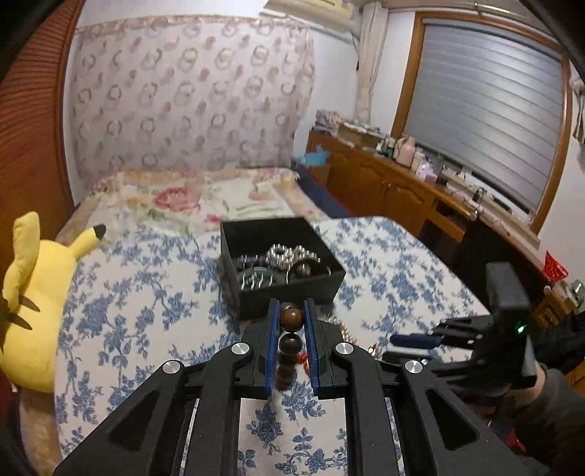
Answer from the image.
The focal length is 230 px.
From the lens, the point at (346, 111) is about 2.06 m away.
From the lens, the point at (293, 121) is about 1.98 m away.
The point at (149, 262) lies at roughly 0.28 m from the camera.
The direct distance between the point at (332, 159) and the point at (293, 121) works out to 0.58 m.
